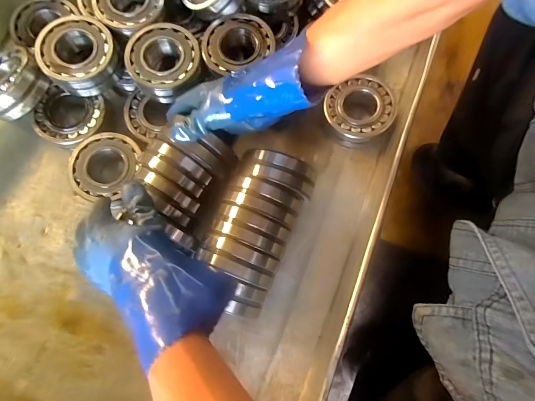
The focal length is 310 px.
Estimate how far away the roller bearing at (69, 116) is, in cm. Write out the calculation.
Edges: (32, 113), (105, 113)
Physical span ≈ 12.3 cm
Apparent span = 105 - 32 = 73 px
Distance from the camera = focal length × physical span / apparent span = 310 × 12.3 / 73 = 52.2 cm
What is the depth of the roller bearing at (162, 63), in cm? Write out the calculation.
Edges: (163, 22), (163, 103)
Physical span ≈ 13.0 cm
Apparent span = 103 - 22 = 81 px
Distance from the camera = focal length × physical span / apparent span = 310 × 13.0 / 81 = 49.8 cm
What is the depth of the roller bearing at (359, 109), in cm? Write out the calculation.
Edges: (329, 125), (392, 93)
Physical span ≈ 12.2 cm
Apparent span = √((392 - 329)² + (125 - 93)²) = 71 px
Distance from the camera = focal length × physical span / apparent span = 310 × 12.2 / 71 = 53.3 cm
